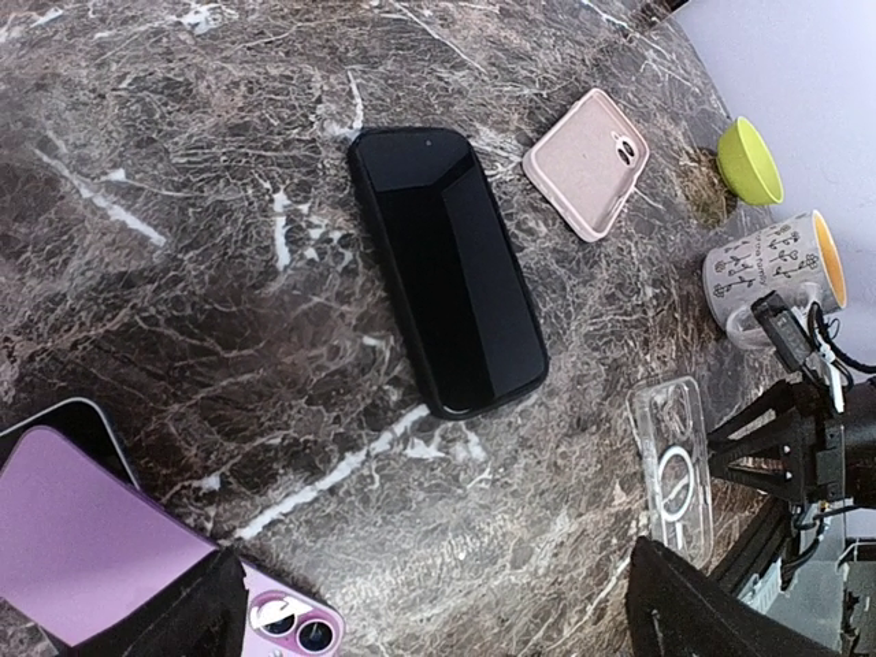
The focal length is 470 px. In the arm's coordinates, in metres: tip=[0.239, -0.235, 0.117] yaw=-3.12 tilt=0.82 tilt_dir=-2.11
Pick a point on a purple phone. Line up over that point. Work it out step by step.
Purple phone: at (89, 548)
Spot straight below the gripper: (310, 517)
Offset right in the image ≈ -0.089 m
Offset up in the image ≈ -0.012 m
Image right, in the arm's axes = (cos(yaw), sin(yaw)) = (cos(-3.12), sin(-3.12)) = (-1.000, -0.022)
Image up, in the arm's axes = (-sin(yaw), cos(yaw)) = (0.022, -1.000)
Move = offset right × image right + offset up × image up = -0.089 × (-1.000, -0.022) + (-0.012) × (0.022, -1.000) = (0.089, 0.014) m
New position = tip + move = (0.239, -0.235) + (0.089, 0.014) = (0.328, -0.221) m
Distance to move = √(0.089² + 0.014²) = 0.090 m
Lined up before moving (within 0.02 m)? 0.090 ≥ 0.02, so no
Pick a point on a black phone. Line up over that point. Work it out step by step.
Black phone: at (467, 318)
Spot straight below the gripper: (310, 517)
Offset right in the image ≈ 0.071 m
Offset up in the image ≈ 0.091 m
Image right, in the arm's axes = (cos(yaw), sin(yaw)) = (cos(-3.12), sin(-3.12)) = (-1.000, -0.022)
Image up, in the arm's axes = (-sin(yaw), cos(yaw)) = (0.022, -1.000)
Move = offset right × image right + offset up × image up = 0.071 × (-1.000, -0.022) + 0.091 × (0.022, -1.000) = (-0.069, -0.093) m
New position = tip + move = (0.239, -0.235) + (-0.069, -0.093) = (0.170, -0.328) m
Distance to move = √((-0.069)² + (-0.093)²) = 0.116 m
Lined up before moving (within 0.02 m)? 0.116 ≥ 0.02, so no
